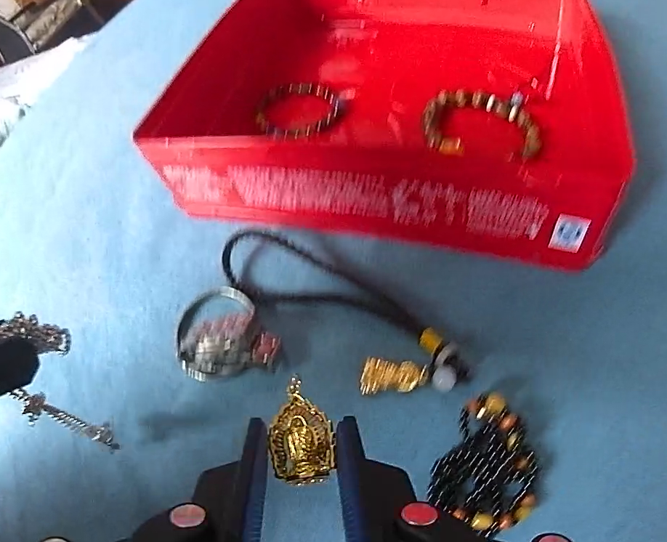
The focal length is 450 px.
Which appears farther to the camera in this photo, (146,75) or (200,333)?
(146,75)

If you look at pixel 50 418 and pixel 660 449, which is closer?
pixel 660 449

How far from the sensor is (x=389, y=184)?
19.2 centimetres

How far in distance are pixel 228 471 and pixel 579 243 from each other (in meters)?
0.174

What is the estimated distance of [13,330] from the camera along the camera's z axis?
0.130 m

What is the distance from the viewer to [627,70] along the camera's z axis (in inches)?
10.67

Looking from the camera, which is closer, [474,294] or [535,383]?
[535,383]

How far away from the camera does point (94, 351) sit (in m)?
0.232

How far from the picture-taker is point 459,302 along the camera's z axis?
20.5cm

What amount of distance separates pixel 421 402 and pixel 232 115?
233 millimetres

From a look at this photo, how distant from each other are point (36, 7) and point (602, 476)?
110.60 inches

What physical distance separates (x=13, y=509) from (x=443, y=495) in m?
0.242

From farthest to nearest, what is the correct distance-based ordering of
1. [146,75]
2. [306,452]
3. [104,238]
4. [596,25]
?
1. [146,75]
2. [104,238]
3. [596,25]
4. [306,452]

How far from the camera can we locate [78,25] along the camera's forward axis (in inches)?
71.06

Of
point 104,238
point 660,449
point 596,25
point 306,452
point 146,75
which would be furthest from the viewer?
point 146,75

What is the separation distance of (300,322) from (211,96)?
17.0cm

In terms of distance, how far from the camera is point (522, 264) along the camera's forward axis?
20.8 cm

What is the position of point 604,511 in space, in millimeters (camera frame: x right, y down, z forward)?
(116, 96, 142)

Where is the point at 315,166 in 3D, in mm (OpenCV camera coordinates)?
(-7, -47, 195)

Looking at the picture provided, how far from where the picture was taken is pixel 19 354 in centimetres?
12.0

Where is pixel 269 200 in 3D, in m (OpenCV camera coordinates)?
(-0.033, -0.037, 0.229)

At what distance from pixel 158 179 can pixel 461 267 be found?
0.695 feet

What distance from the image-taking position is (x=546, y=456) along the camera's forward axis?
0.527 ft
